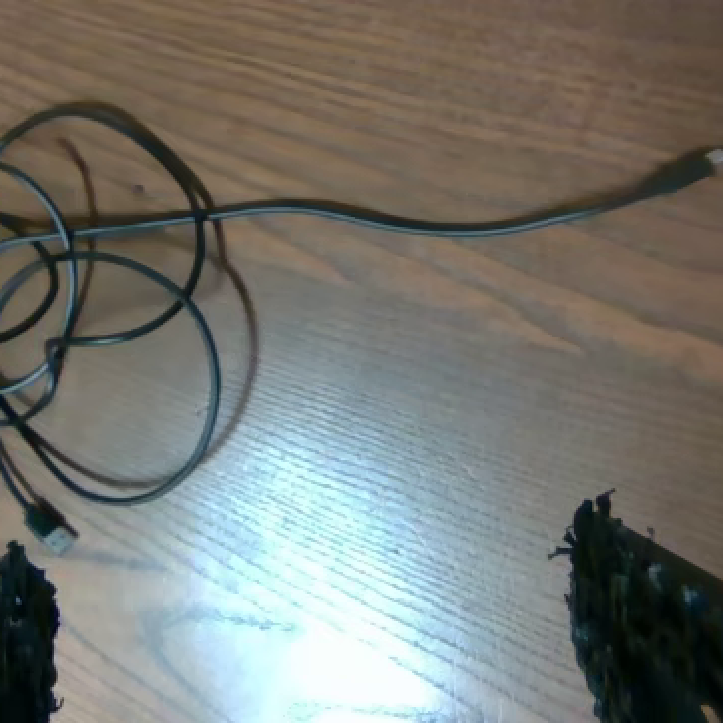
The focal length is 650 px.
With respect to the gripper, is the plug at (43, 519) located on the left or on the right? left
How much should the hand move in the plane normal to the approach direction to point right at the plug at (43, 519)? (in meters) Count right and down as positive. [-0.147, 0.179]
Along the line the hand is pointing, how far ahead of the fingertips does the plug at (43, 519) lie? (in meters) 0.242
